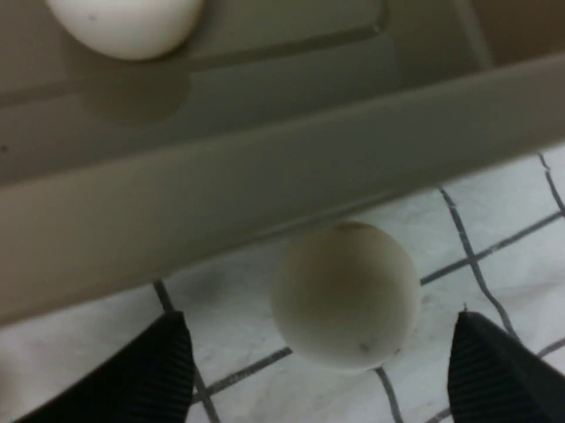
Is the gap between the camera and the point at 485,278 smaller than 30 centimeters?
[A] No
[B] Yes
Answer: B
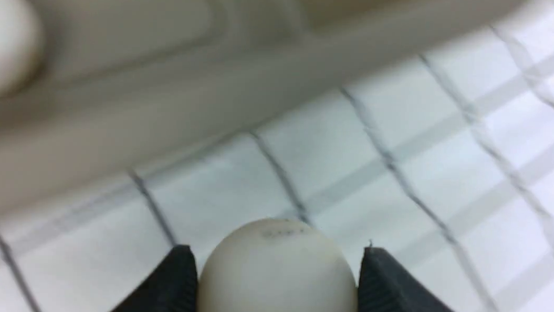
Is the gap between the camera and the point at 114,190 smaller than 30 centimeters?
[A] Yes
[B] No
Answer: A
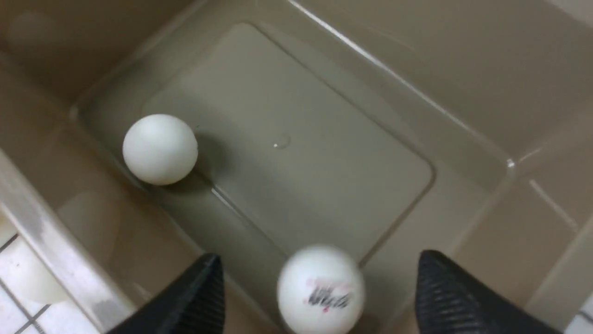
Is the gap between the camera and the point at 404,279 smaller than 40 centimeters?
[A] No
[B] Yes
Answer: B
